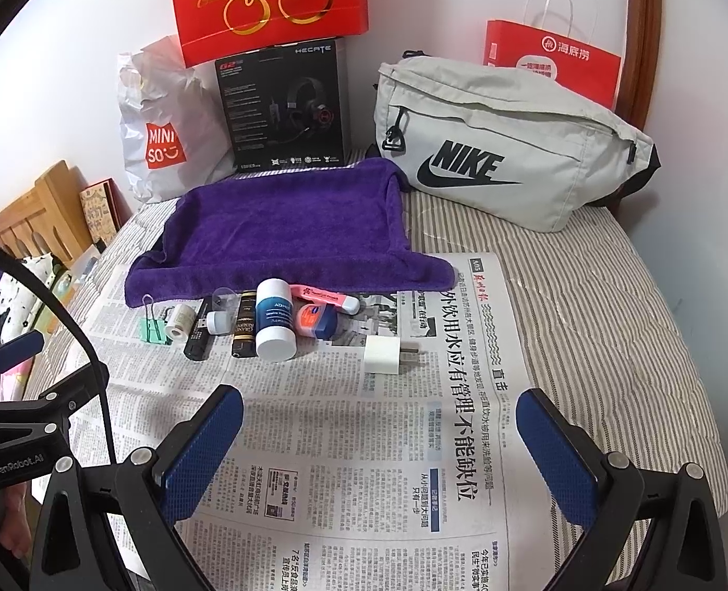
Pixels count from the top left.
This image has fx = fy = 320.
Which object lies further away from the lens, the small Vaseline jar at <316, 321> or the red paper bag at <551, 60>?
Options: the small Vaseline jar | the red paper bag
the red paper bag
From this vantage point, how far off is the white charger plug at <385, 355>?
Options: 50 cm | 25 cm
25 cm
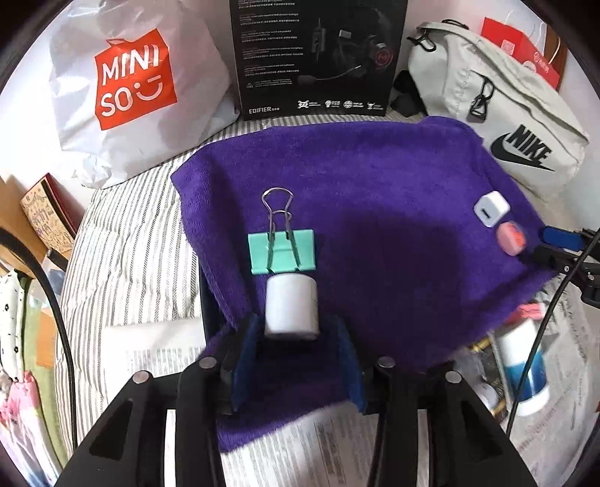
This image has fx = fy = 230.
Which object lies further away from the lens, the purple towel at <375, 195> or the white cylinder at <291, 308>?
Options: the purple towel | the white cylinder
the purple towel
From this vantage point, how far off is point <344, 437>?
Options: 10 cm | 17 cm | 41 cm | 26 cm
10 cm
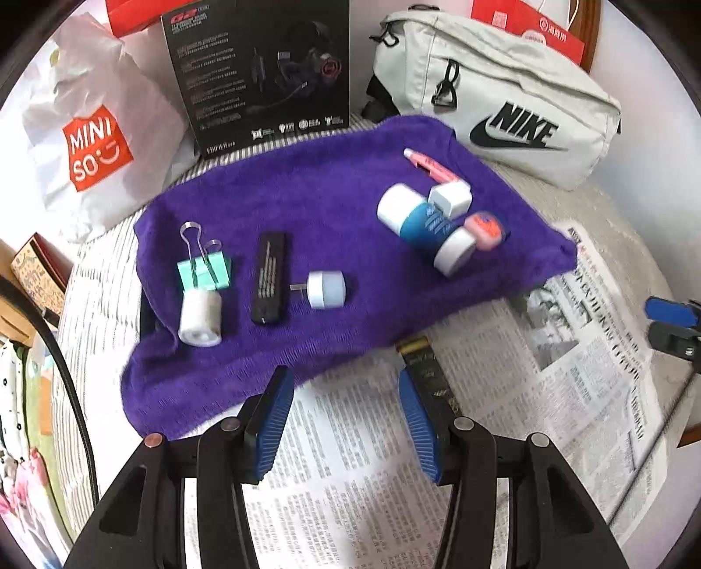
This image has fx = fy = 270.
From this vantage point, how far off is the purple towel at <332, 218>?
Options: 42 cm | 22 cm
22 cm
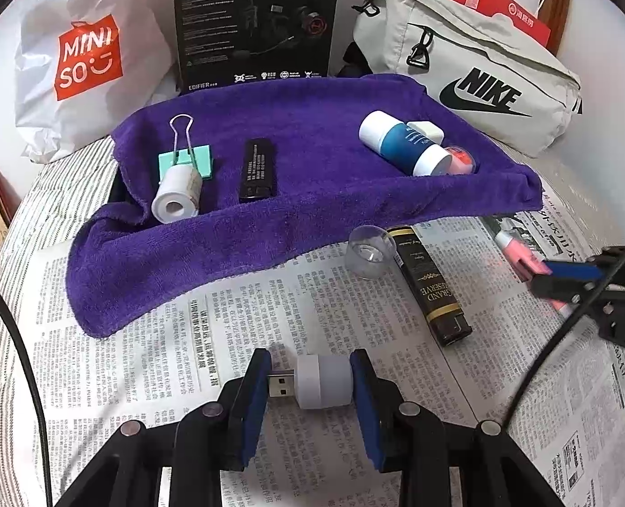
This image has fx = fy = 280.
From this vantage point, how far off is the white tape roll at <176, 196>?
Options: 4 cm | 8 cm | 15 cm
15 cm
